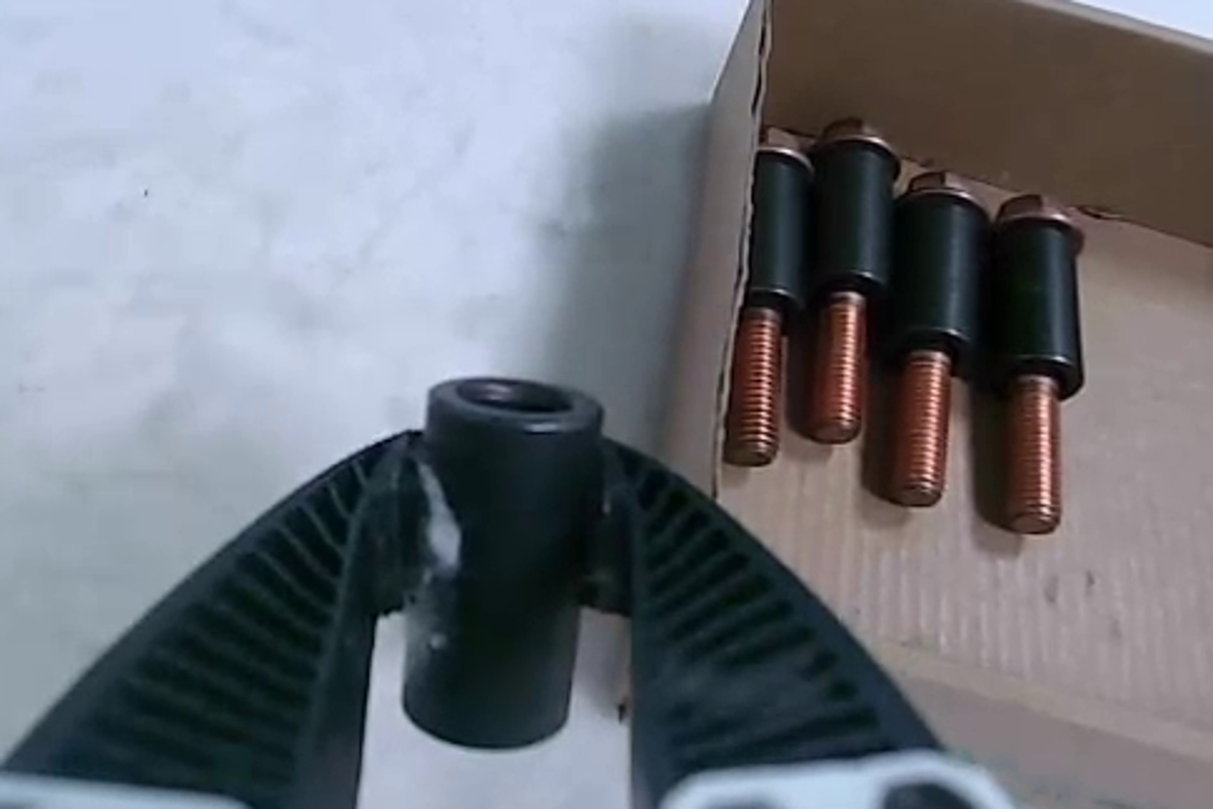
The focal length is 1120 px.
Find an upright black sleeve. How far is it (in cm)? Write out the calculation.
Position in the image: (495, 617)
Endpoints: (466, 744), (525, 379)
Apparent size = √((525 - 466)² + (744 - 379)²) = 370 px
Actual size ≈ 4.1 cm
Depth = focal length × actual size / apparent size = 1120 × 4.1 / 370 = 12.4 cm
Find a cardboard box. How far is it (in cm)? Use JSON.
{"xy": [1032, 43], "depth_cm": 23.5}
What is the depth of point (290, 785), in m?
0.081
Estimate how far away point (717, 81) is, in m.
0.274
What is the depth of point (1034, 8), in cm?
22.8
